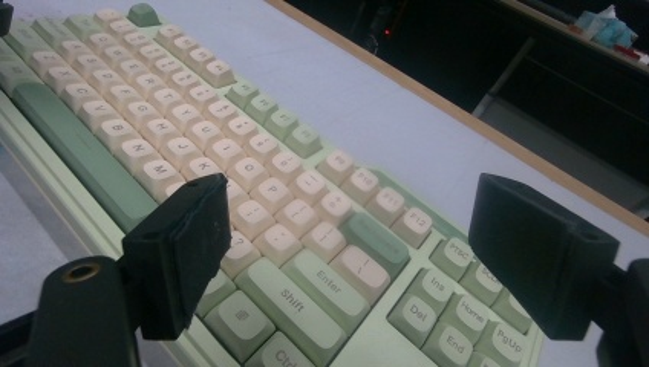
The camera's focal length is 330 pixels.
how much further back is pixel (146, 81) compared to pixel (443, 253) Answer: 3.2 centimeters.
depth of pixel (394, 219) Answer: 18.7 centimeters.
distance from pixel (443, 253) to pixel (375, 271)? Answer: 4.2 centimeters.
